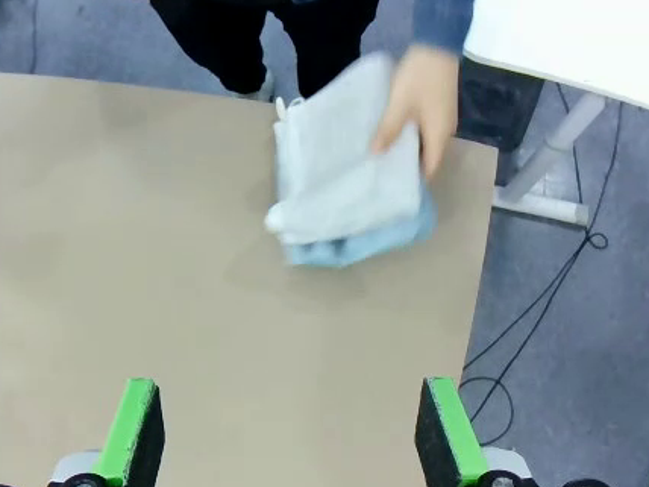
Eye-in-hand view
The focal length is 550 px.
depth reading for the surface at (639,81) = 68.1 cm
viewer distance to the surface at (320,223) = 57.8 cm
the surface at (214,404) / the surface at (61,334) distance = 22.0 cm
dist the surface at (639,81) to the surface at (642,245) = 102.3 cm
camera range to the surface at (214,404) = 61.1 cm
spatial distance the surface at (448,56) to the surface at (587,474) = 136.2 cm
